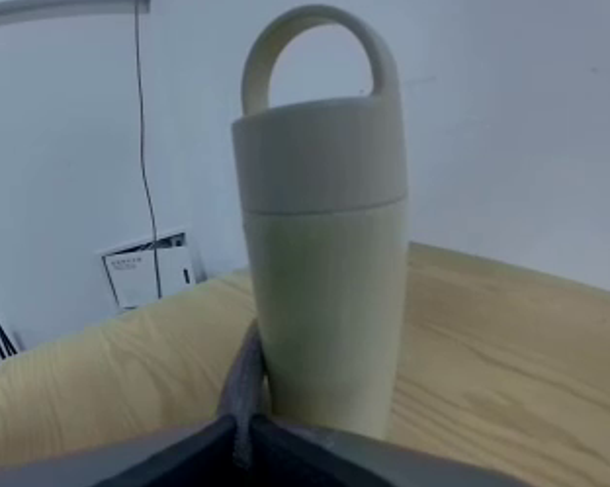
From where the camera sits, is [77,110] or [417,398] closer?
[417,398]

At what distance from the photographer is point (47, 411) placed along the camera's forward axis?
16.3 cm

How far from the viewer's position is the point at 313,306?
3.67 inches

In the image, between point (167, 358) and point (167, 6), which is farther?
point (167, 6)

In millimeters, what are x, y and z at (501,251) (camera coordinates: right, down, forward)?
(282, 7, 399)

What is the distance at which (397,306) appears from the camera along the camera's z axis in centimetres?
11.7

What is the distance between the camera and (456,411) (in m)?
0.18

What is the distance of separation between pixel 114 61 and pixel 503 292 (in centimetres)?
105.1

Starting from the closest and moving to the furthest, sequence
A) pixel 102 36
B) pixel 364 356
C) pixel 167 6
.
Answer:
pixel 364 356 → pixel 102 36 → pixel 167 6

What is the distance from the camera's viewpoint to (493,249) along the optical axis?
40.7 centimetres

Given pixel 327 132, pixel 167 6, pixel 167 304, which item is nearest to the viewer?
pixel 327 132

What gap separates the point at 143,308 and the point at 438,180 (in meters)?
0.46

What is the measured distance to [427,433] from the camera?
6.56 inches

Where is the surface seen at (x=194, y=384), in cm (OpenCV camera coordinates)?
(-8.8, 11.6, 21.2)

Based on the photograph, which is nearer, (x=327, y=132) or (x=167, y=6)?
(x=327, y=132)

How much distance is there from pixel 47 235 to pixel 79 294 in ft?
0.70

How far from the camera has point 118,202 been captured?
2.575ft

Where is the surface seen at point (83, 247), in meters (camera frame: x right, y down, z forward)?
(-0.666, 0.001, 0.731)

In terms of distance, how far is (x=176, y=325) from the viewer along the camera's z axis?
0.30m

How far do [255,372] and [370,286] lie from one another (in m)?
0.07

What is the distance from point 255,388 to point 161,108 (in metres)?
0.96

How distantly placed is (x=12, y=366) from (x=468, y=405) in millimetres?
442

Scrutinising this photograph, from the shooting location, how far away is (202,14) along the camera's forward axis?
0.69 m
